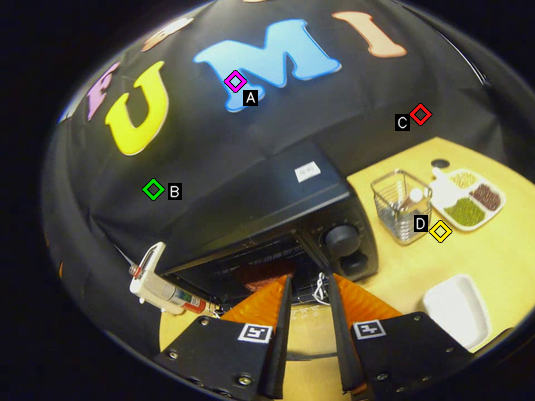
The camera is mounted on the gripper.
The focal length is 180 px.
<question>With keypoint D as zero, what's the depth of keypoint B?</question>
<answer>Approx. 34.4 centimetres</answer>
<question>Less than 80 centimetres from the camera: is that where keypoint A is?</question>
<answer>Yes</answer>
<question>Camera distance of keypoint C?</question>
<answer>Approx. 32.5 centimetres</answer>
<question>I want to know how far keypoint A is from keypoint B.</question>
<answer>Approx. 45.2 centimetres</answer>
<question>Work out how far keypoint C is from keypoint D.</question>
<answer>Approx. 43.4 centimetres</answer>
